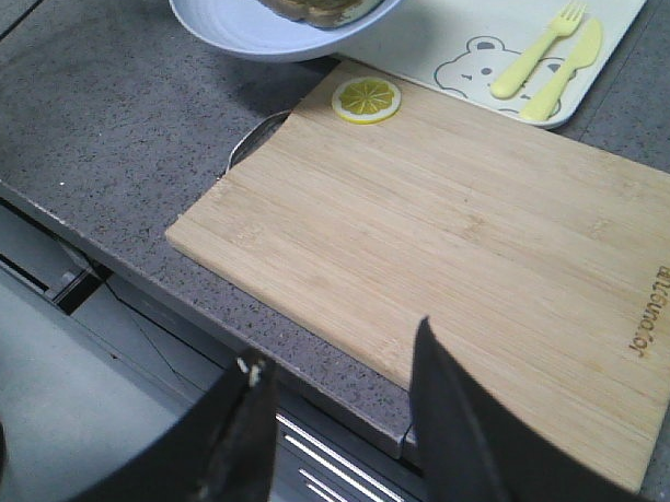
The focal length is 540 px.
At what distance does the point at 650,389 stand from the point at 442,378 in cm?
27.0

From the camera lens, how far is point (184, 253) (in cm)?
39.3

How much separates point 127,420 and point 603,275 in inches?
43.41

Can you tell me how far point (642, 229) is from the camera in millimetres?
368

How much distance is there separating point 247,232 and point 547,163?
0.755 ft

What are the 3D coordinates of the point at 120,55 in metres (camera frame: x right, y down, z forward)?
(-0.219, -0.200, 0.548)

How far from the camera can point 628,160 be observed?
0.405 metres

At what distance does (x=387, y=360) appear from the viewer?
1.073 feet

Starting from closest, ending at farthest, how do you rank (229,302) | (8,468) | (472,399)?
1. (472,399)
2. (229,302)
3. (8,468)

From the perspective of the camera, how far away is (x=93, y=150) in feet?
1.538

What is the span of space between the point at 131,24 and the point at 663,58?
531 millimetres

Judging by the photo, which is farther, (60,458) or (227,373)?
(60,458)

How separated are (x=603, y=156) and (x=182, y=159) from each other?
0.335 metres

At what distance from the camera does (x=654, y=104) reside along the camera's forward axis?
46.1cm

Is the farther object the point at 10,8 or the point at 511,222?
the point at 10,8

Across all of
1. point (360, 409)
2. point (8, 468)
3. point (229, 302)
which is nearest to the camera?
point (360, 409)

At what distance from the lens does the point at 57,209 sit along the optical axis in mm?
431

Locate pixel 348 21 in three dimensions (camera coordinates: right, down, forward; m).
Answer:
(0.012, -0.196, 0.456)

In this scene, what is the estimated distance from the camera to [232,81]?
1.683ft

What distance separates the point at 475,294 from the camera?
1.141 feet

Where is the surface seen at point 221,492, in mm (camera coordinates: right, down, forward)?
(-14, 31, 70)

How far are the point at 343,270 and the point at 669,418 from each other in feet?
0.683

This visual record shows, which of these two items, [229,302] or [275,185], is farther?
[275,185]
